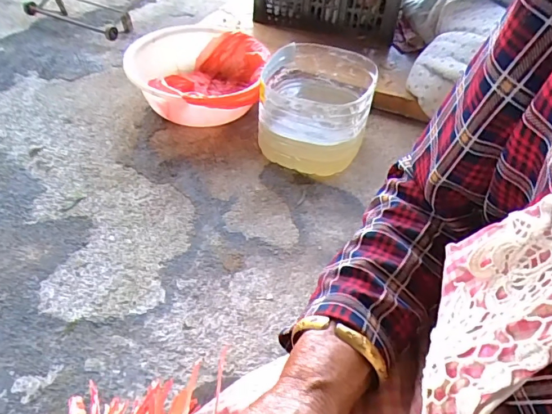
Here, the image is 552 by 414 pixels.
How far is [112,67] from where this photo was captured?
1.30 metres

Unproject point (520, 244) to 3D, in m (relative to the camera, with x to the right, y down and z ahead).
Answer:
(0.105, 0.016, 0.192)

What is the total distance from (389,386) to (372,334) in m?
0.04

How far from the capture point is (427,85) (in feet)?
3.68

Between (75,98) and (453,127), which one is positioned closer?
(453,127)

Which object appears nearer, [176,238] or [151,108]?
[176,238]

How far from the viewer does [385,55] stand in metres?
1.39

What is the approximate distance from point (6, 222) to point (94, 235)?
0.592 ft

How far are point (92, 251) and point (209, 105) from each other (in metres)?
0.41

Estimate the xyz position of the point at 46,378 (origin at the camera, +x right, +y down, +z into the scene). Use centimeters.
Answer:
(-35.4, 26.4, 68.8)

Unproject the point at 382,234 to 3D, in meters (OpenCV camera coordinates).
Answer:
(0.075, 0.019, 0.311)

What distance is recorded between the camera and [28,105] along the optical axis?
1147mm

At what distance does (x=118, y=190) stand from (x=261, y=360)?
1.612 feet

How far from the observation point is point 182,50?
1.26 m

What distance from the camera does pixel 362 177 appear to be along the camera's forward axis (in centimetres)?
104.2

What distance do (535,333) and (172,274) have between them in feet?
2.38

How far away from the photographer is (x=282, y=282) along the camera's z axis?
84.5 centimetres

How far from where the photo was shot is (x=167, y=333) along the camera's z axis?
753 millimetres

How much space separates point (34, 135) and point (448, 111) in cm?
103.9

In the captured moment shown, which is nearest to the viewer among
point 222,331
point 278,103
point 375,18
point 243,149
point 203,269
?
point 222,331

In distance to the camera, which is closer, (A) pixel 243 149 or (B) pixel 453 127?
(B) pixel 453 127

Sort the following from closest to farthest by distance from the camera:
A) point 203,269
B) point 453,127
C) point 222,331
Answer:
point 453,127 → point 222,331 → point 203,269

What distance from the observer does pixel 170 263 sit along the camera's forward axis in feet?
2.79
